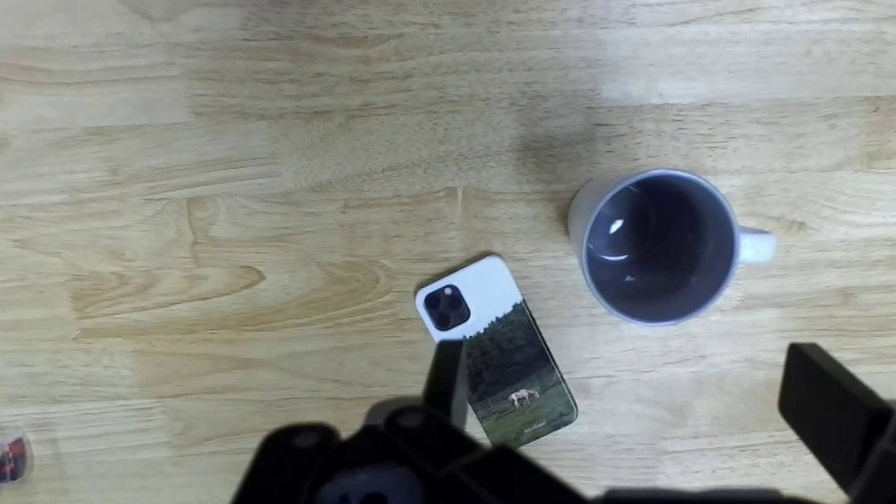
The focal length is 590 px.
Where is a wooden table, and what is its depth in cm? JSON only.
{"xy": [241, 153], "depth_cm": 41.4}
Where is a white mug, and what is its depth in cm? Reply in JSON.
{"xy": [660, 247], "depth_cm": 42.0}
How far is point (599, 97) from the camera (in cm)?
41.2
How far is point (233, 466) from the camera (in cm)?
47.5
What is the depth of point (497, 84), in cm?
40.7
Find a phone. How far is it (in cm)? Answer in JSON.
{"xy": [514, 362], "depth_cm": 44.9}
